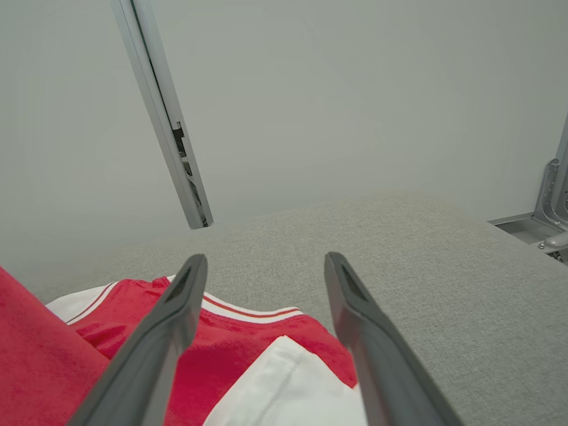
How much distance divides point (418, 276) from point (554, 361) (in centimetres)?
11.0

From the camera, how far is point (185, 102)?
62.6cm

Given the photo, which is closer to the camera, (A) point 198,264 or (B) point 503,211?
(A) point 198,264

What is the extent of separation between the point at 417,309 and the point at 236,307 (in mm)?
154

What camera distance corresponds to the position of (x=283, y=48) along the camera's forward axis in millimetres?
619

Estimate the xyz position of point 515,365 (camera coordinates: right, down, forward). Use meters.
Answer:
(0.149, 0.098, 0.194)

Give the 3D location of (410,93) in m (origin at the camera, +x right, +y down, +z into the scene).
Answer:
(0.298, -0.284, 0.708)

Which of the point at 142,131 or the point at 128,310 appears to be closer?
the point at 128,310

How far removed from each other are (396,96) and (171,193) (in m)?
0.587

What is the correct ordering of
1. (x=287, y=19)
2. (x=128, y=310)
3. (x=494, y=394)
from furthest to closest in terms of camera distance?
1. (x=287, y=19)
2. (x=128, y=310)
3. (x=494, y=394)

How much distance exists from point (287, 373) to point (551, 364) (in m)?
0.170

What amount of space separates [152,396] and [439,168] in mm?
880

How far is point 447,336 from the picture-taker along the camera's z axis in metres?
0.220

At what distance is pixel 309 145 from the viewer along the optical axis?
0.717 metres

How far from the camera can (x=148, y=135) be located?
0.630 m

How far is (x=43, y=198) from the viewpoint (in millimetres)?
632

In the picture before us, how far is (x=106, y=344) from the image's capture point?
0.216 meters

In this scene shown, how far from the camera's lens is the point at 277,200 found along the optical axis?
2.507ft

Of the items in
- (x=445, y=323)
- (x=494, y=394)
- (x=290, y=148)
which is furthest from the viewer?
(x=290, y=148)

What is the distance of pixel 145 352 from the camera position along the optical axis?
0.065 metres

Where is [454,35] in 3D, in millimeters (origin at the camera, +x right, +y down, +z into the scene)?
(382, -401, 670)

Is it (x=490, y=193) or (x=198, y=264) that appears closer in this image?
(x=198, y=264)

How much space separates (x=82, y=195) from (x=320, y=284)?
2.096ft
